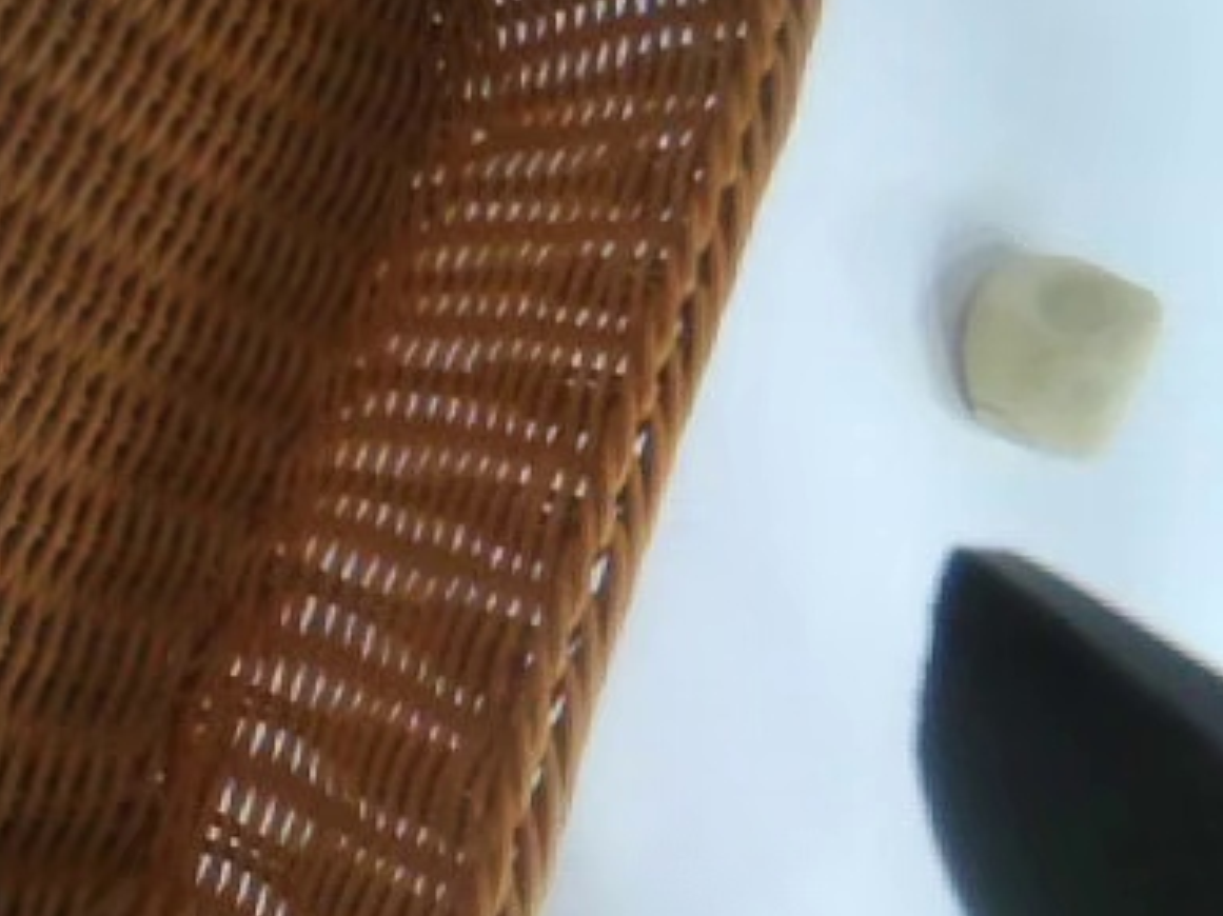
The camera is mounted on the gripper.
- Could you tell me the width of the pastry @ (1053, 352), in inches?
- 2.1 in
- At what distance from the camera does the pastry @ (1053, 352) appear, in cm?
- 48.2 cm
